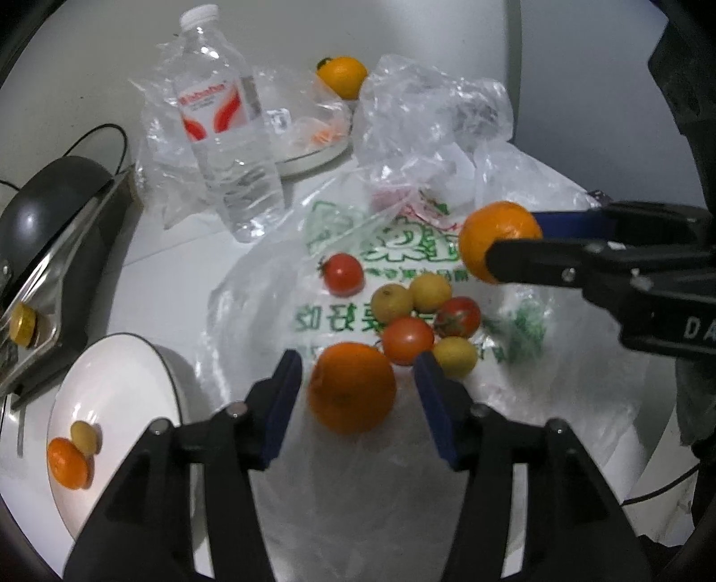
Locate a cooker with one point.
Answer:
(45, 211)

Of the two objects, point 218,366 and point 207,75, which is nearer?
point 218,366

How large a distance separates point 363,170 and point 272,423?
0.599ft

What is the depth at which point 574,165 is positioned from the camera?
371 mm

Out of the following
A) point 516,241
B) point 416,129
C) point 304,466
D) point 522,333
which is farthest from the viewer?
point 416,129

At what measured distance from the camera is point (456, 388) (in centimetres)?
8.7

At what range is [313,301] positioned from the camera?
0.19 meters

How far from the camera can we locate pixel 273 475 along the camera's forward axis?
0.374ft

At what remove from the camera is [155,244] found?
0.28 m

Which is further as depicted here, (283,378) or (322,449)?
(322,449)

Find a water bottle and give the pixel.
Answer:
(224, 134)

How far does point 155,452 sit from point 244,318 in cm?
9.0

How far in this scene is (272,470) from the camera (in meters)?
0.12

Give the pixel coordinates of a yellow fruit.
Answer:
(85, 437)

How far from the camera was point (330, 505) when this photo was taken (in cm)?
10.2

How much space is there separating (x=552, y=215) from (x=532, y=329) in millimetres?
77

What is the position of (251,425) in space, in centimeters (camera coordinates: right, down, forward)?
(-3.2, 4.2, 7.2)

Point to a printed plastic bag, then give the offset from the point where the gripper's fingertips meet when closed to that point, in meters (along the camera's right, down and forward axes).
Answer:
(269,287), offset (-0.054, -0.036, 0.035)

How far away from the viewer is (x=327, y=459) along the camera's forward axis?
0.392ft

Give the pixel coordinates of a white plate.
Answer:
(112, 372)

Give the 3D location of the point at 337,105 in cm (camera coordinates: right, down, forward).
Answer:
(-2.3, -23.3, 29.2)

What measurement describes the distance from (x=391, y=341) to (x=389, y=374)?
2.7cm

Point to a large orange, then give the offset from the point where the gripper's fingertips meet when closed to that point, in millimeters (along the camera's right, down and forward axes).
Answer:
[352,387], offset (-1, 6, -22)
